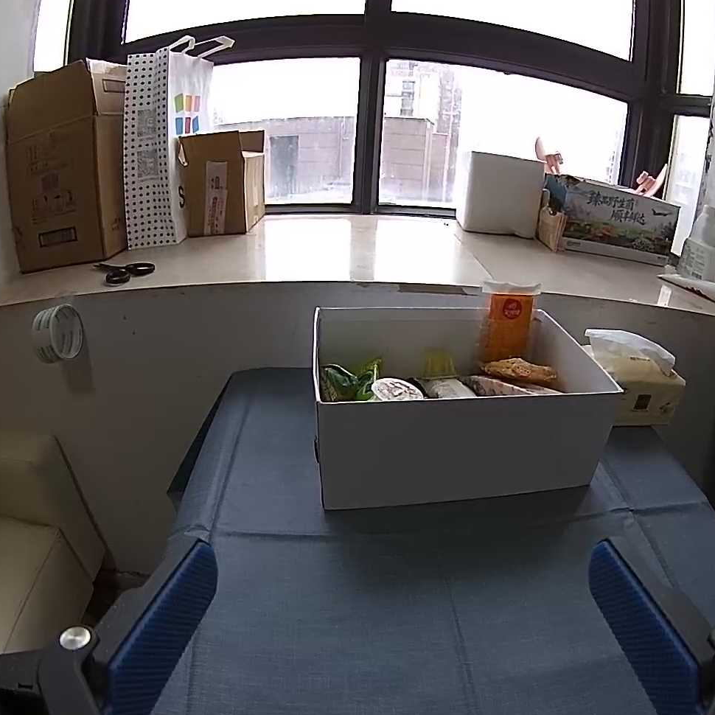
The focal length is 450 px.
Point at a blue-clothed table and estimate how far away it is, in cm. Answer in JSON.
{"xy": [414, 671], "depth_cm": 28.9}
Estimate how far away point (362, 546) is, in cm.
38.6
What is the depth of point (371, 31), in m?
0.78
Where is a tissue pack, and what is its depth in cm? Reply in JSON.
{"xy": [639, 378], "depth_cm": 52.9}
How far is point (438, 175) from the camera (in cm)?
104.1
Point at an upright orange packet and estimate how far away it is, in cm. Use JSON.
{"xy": [509, 330], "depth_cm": 55.9}
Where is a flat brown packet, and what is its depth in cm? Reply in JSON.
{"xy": [517, 370], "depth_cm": 50.9}
